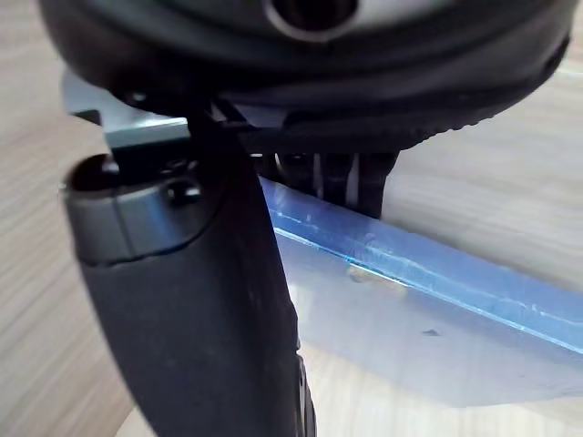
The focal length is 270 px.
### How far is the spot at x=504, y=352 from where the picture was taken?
~15 centimeters

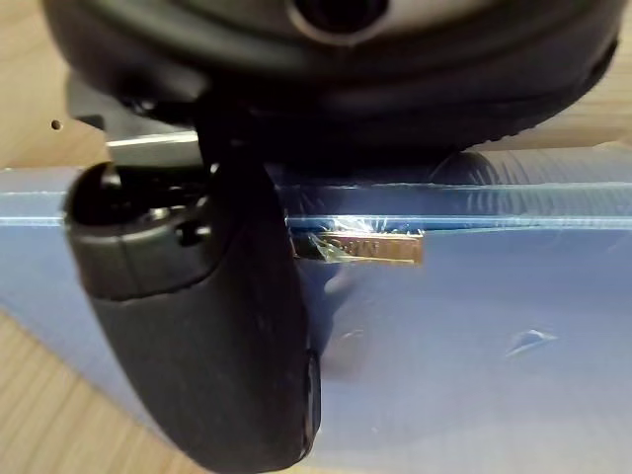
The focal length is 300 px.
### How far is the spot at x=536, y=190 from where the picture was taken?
~7 centimeters

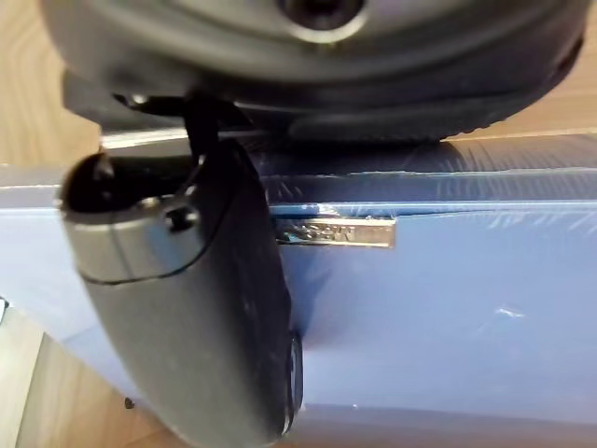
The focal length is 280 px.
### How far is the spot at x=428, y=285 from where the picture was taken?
~8 centimeters

